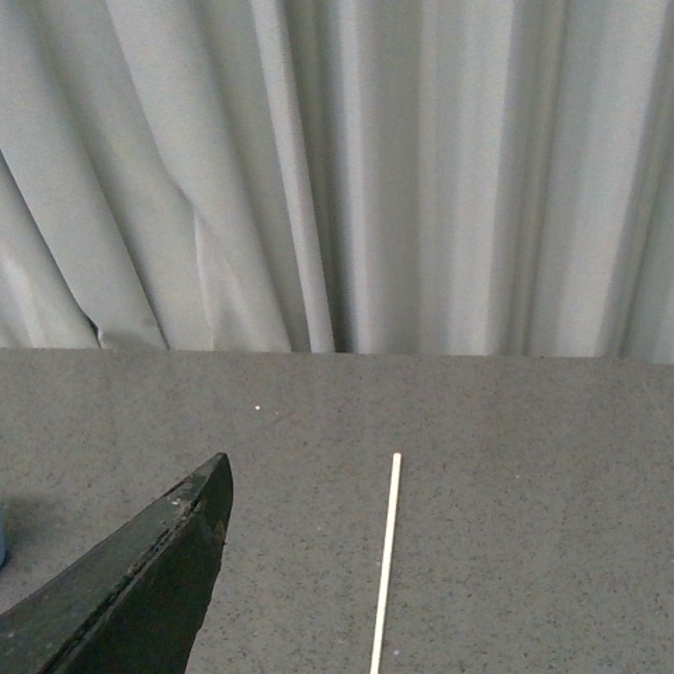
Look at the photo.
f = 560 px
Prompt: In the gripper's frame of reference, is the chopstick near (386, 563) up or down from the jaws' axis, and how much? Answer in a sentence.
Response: The gripper's vertical error to the chopstick near (386, 563), expressed in its own frame, is 28.4 centimeters down.

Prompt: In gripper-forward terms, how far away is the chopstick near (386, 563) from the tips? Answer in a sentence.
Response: The axial distance from the jaws to the chopstick near (386, 563) is 20.5 centimeters.

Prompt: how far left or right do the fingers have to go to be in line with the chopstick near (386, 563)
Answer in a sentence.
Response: With respect to the gripper tips, the lateral displacement of the chopstick near (386, 563) is 2.3 centimeters left.

